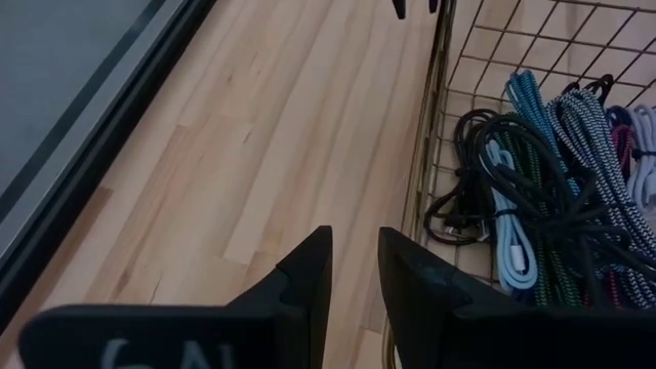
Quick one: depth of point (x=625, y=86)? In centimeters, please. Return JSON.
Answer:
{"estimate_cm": 31.6}
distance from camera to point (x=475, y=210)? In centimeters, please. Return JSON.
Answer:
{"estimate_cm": 25.2}
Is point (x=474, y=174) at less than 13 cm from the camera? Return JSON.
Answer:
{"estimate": false}
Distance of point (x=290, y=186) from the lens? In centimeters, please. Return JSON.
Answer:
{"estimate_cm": 28.5}
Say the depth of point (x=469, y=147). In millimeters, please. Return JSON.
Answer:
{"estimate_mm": 271}
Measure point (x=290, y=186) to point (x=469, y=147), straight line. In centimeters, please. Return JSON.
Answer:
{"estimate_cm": 15.2}
